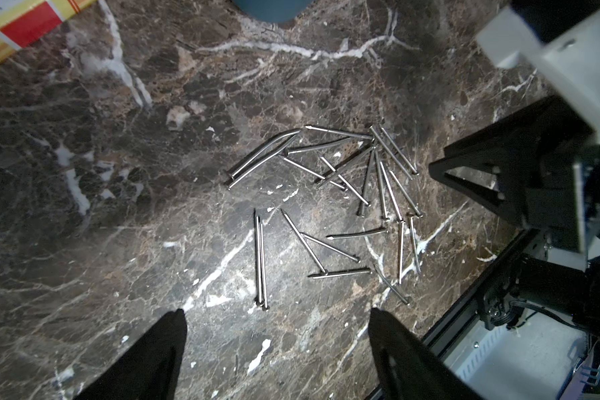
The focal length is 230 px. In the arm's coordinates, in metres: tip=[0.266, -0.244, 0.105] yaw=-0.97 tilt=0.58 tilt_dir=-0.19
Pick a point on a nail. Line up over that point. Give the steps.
Nail: at (354, 258)
Where the gripper would land: (230, 254)
Error right in the picture: about 0.123 m
Error up in the picture: about -0.020 m
Picture right, in the arm's axes = (cos(yaw), sin(yaw)) = (cos(-0.97), sin(-0.97)) = (0.565, -0.825)
Picture up, in the arm's axes = (-sin(yaw), cos(yaw)) = (0.825, 0.565)
Move = error right * picture right + error up * picture up = 0.123 * (0.565, -0.825) + (-0.020) * (0.825, 0.565) = (0.053, -0.113) m
New position = tip + move = (0.266, -0.244) + (0.053, -0.113) = (0.319, -0.357) m
Length of the move = sqrt(0.053^2 + (-0.113)^2) = 0.125 m
Already lined up (within 0.02 m)? 0.125 >= 0.02, so no
